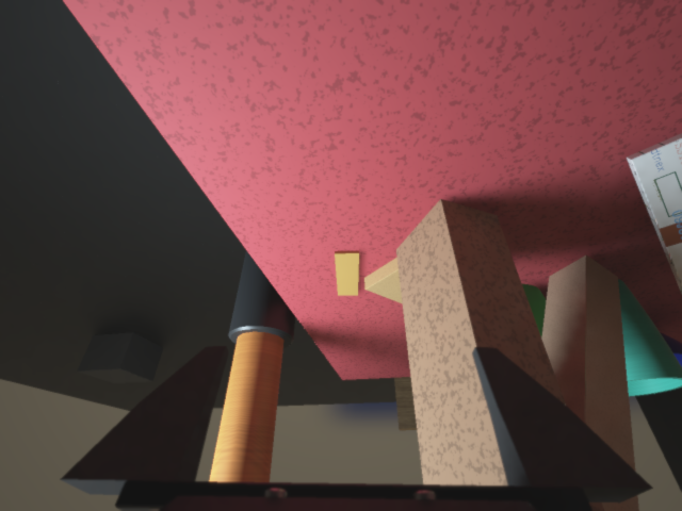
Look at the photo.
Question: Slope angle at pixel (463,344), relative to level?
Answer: ~90 deg.

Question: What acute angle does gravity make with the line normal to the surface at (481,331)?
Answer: ~90 deg.

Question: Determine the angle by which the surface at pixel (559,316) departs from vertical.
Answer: ~31 deg.

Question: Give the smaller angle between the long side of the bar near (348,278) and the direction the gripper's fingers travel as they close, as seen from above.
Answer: ~90 deg.

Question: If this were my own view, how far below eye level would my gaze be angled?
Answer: ~35 deg.

